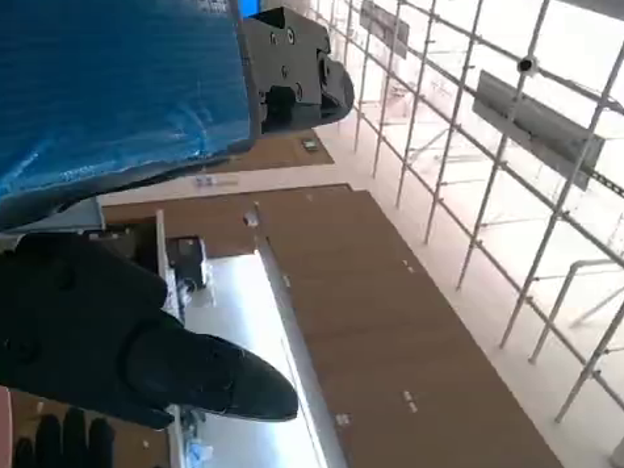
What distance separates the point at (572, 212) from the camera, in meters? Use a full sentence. Seen from the camera, the point at (572, 212) lies at a depth of 3.379 m.
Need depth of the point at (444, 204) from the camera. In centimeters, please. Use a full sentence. Relative to the camera, the point at (444, 204) sits at a depth of 425.9 cm.
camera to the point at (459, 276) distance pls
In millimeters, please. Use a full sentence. The estimated depth of the point at (459, 276) from the camera is 3812 mm.
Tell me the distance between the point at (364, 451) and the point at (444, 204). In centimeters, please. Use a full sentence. The distance from the point at (364, 451) to the point at (444, 204) is 238.1 cm.
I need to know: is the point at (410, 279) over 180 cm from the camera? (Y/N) Y
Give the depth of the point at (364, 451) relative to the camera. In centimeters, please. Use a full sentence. From the lens, the point at (364, 451) is about 240.8 cm away.
